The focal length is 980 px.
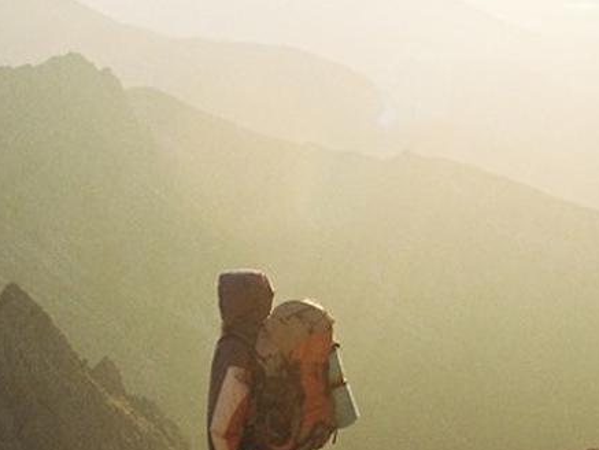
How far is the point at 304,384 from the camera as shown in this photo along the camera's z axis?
12.2m

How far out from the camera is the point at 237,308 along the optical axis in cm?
1218

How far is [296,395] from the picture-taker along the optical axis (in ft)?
40.1

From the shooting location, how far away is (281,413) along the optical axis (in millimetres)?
12153

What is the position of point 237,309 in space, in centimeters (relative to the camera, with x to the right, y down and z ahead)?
(-78, 106, 1218)

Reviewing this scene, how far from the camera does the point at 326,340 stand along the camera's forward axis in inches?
485

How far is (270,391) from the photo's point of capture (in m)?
12.1

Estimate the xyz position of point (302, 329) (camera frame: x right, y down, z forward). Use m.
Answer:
(0.03, 1.31, 12.13)

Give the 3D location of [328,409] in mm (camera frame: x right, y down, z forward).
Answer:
(366, 2370, 12455)

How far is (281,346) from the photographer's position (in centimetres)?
1209

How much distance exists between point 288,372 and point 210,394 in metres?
1.02

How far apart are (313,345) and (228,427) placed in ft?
4.85

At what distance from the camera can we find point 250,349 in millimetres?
12067

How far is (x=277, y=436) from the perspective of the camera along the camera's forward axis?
12.2 m
